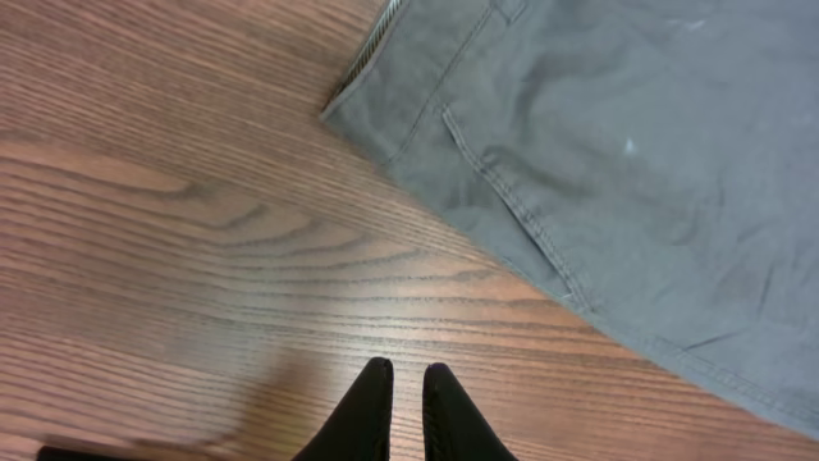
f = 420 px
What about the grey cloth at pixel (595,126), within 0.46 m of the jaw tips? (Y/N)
Y.

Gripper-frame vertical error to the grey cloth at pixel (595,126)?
0.022 m up.

